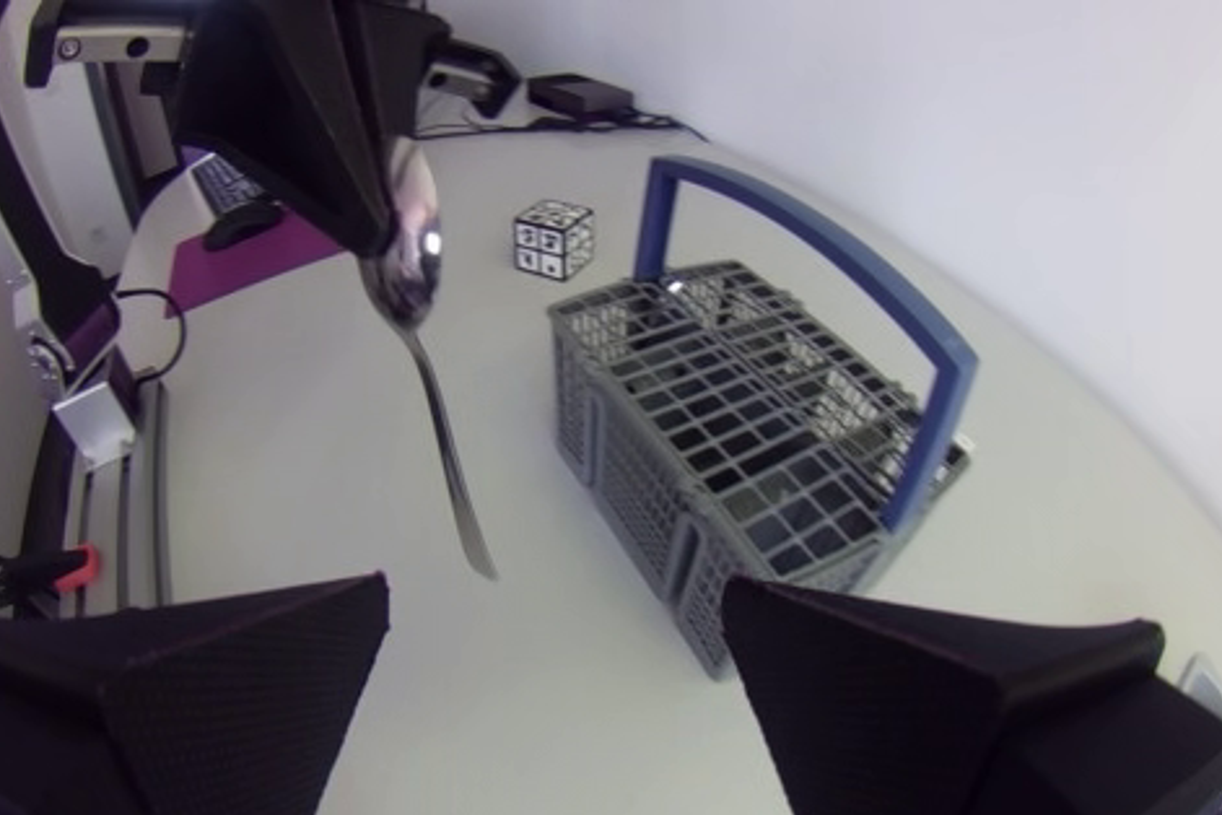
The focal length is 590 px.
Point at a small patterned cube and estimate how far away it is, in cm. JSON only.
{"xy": [553, 224], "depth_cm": 55.4}
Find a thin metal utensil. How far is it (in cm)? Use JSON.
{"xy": [406, 271], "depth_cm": 11.0}
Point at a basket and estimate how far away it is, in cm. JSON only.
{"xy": [761, 458], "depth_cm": 26.4}
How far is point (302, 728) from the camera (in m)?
0.070
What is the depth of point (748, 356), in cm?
30.9
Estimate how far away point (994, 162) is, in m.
0.502
